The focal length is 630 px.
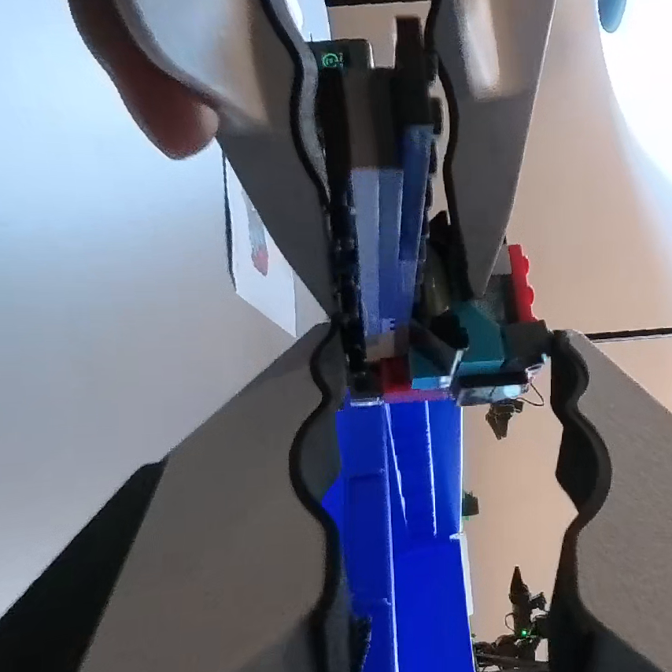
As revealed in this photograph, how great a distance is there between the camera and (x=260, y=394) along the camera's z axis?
0.112 m

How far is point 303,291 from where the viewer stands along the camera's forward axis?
1.536ft

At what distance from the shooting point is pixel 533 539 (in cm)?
257.0

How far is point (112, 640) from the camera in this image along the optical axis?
71mm

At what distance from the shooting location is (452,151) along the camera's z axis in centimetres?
12.4

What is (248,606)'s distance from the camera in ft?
0.238

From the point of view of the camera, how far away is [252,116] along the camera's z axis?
119 millimetres
